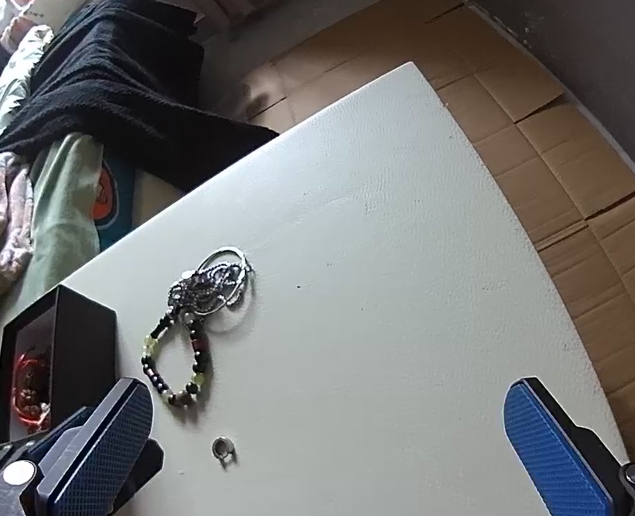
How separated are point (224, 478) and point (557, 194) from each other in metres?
0.644

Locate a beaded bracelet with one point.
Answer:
[198,382]

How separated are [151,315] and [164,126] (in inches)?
22.35

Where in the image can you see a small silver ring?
(224,448)

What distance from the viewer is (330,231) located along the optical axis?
24.8 centimetres

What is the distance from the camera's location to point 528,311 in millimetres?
172

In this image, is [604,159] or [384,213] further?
[604,159]

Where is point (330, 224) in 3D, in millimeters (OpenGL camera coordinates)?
(8, 19, -250)

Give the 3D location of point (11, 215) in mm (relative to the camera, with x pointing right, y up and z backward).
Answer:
(-451, 63, -513)

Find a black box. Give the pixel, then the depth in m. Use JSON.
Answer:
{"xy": [85, 339], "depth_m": 0.278}

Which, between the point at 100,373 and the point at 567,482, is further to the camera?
the point at 100,373

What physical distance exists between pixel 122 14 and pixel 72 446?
1132mm

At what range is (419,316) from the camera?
19.9 centimetres

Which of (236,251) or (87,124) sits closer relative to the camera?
(236,251)

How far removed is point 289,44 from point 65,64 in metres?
0.666

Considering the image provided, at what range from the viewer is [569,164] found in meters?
0.627

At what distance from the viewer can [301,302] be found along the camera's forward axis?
0.780 ft

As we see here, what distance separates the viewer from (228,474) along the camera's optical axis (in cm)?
21.1

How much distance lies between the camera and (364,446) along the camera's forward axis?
7.26 inches

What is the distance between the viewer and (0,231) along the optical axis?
47.9 cm
